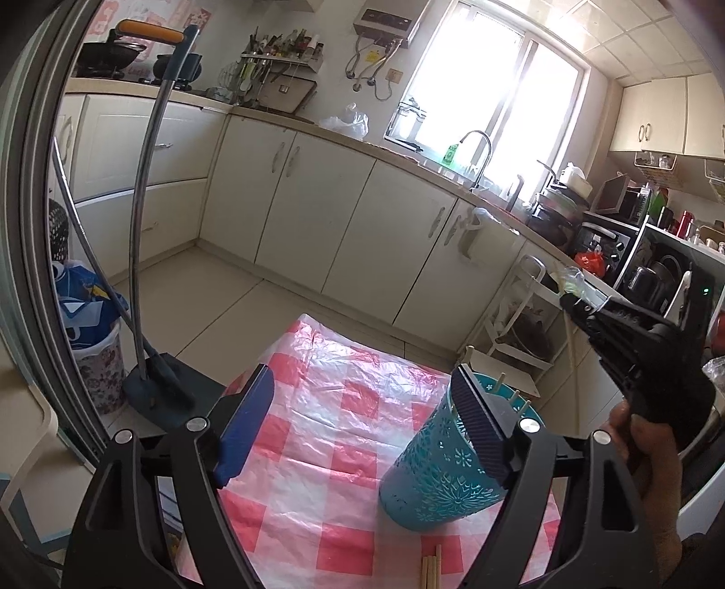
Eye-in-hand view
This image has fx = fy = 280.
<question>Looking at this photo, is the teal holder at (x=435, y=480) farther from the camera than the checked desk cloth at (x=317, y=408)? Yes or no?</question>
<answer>no</answer>
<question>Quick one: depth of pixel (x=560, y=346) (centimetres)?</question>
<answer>105.2</answer>
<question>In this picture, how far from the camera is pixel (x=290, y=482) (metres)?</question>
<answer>0.233</answer>
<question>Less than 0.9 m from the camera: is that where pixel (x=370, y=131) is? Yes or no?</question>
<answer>no</answer>
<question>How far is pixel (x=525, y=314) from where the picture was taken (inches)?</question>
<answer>45.5</answer>
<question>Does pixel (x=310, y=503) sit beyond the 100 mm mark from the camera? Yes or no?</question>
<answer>yes</answer>
